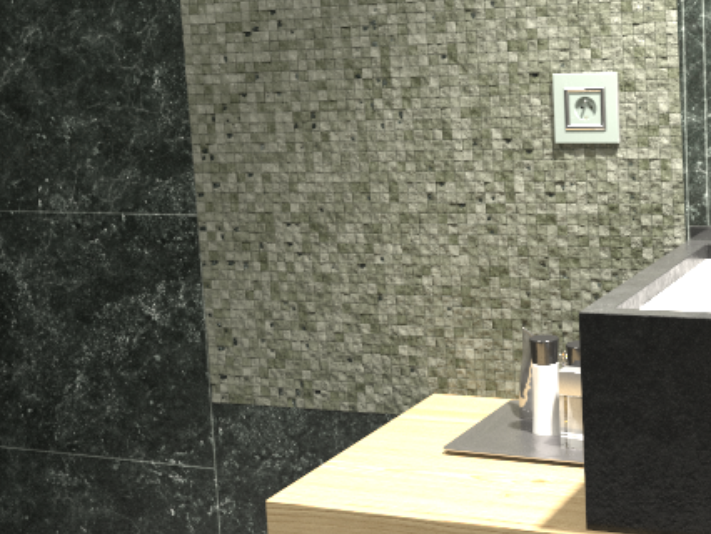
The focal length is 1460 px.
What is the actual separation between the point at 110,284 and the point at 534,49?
43.9 inches

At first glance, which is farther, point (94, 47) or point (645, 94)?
point (94, 47)

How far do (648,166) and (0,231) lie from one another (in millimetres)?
1513

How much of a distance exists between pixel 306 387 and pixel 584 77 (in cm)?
89

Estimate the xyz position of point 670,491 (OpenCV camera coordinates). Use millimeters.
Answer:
(444, 316, 2048)

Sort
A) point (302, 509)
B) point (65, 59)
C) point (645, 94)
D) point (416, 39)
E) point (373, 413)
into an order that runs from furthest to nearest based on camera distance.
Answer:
point (65, 59)
point (373, 413)
point (416, 39)
point (645, 94)
point (302, 509)

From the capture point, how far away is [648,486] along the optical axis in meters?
2.06

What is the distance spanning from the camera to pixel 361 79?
2.84m

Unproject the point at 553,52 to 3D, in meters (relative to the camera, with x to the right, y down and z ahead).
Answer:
(0.37, -0.40, 2.65)

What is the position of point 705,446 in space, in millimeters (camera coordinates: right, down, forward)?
(486, 249, 2011)

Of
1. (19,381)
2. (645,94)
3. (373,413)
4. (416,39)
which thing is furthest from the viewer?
(19,381)

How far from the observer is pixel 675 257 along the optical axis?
2429 mm

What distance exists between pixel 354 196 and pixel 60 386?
886mm

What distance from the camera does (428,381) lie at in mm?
2898

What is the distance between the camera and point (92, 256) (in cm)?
323

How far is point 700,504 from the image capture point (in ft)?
6.67

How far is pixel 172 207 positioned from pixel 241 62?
36cm

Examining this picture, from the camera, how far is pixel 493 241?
2776 millimetres

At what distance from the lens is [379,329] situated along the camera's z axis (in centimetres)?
293

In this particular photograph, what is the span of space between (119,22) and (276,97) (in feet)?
1.32

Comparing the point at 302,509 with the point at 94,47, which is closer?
the point at 302,509

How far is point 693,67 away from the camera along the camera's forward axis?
8.32 feet

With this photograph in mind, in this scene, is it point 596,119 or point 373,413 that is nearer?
point 596,119
